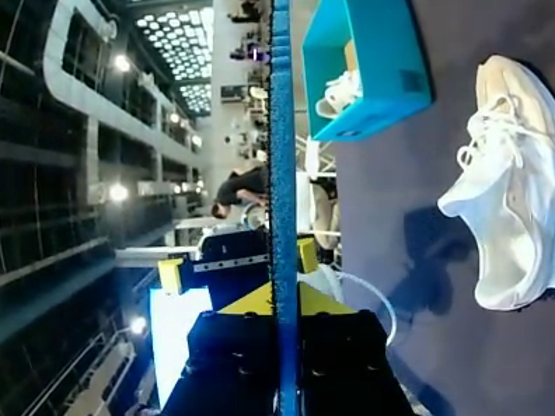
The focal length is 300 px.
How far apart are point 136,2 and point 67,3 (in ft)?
7.526

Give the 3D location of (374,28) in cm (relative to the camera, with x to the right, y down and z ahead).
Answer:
(16.9, -30.9, 42.4)

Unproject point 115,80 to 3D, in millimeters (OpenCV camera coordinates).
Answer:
(-4180, -3111, 6178)

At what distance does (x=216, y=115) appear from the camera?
7.000 meters

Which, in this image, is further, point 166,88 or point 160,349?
point 166,88

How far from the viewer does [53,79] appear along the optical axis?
4.057 meters

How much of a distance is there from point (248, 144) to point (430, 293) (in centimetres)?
671.3

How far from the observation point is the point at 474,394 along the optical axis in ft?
1.131

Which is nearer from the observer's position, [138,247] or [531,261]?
[531,261]

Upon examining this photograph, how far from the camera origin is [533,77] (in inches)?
8.05

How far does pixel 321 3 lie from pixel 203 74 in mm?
7479

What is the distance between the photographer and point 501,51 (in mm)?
262

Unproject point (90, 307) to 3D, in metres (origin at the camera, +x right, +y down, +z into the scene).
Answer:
(-4.200, 2.359, 5.430)

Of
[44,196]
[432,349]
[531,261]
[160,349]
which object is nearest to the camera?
[531,261]

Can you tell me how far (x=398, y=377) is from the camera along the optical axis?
62.5cm

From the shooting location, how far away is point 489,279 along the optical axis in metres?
0.245

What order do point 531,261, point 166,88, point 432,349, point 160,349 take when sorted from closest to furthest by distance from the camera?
1. point 531,261
2. point 432,349
3. point 160,349
4. point 166,88

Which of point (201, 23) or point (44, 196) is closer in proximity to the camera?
point (44, 196)

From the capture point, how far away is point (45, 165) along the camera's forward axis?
430.0 cm

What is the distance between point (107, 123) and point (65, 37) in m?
2.430

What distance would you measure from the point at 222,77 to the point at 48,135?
14.372 ft

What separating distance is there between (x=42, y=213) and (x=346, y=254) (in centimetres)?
571.7

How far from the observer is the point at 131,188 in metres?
7.008
